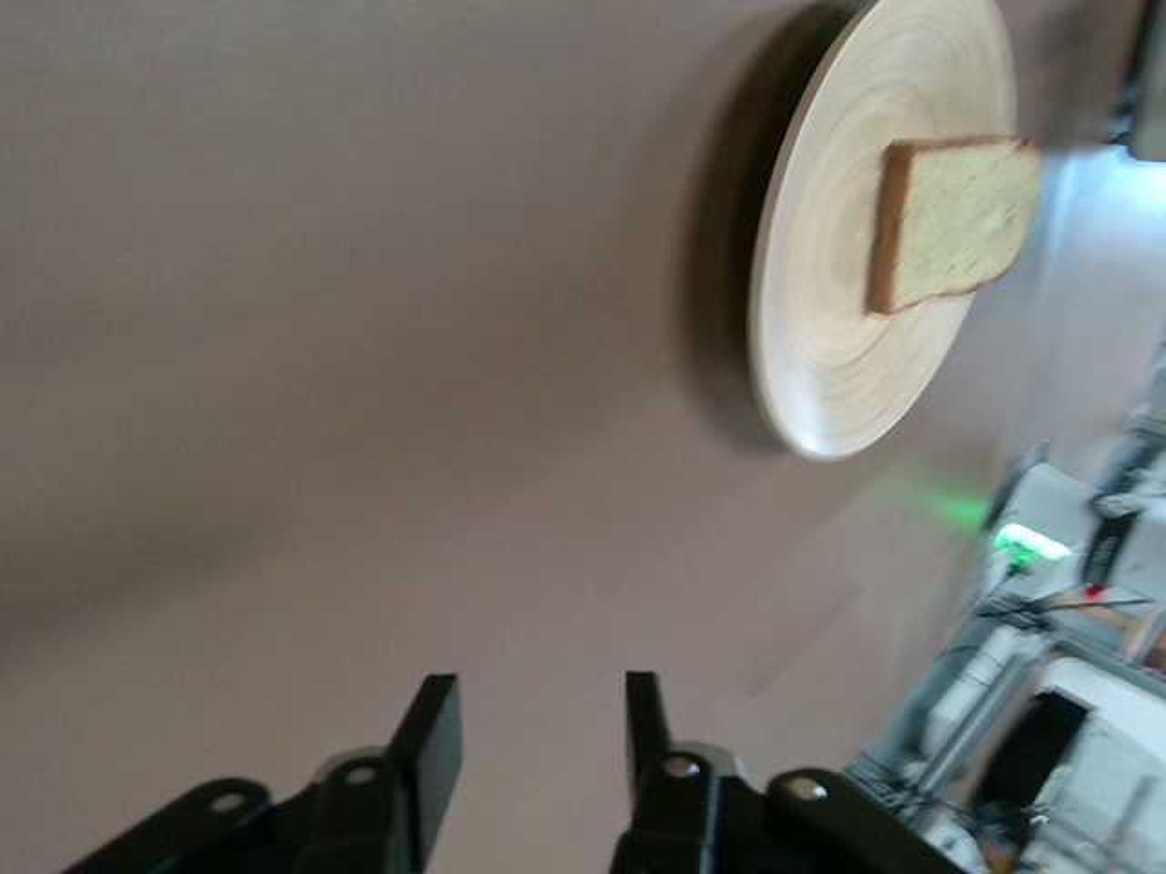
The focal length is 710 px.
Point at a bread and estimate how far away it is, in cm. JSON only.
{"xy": [957, 201], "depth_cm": 49.6}
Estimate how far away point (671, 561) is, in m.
0.478
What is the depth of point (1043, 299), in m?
0.832
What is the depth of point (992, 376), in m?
0.798
